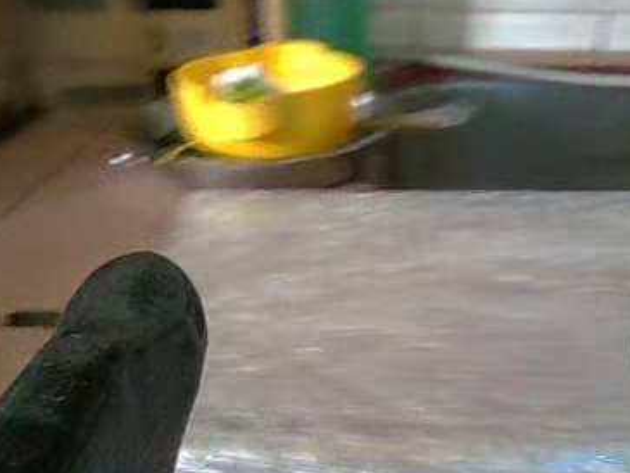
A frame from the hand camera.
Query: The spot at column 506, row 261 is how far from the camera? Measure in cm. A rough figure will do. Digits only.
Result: 30
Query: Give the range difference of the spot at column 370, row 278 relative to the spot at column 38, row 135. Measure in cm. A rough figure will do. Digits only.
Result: -25
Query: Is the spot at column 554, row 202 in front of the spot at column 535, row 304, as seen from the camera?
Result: no
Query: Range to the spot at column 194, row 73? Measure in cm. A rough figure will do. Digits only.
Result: 46
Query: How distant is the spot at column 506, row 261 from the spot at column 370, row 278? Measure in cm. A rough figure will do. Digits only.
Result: 6
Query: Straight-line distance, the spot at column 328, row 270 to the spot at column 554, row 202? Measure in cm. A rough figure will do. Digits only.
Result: 12
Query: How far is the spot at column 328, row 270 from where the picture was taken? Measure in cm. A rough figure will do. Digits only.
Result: 30
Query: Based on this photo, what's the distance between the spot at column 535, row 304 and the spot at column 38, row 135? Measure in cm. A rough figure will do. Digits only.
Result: 41
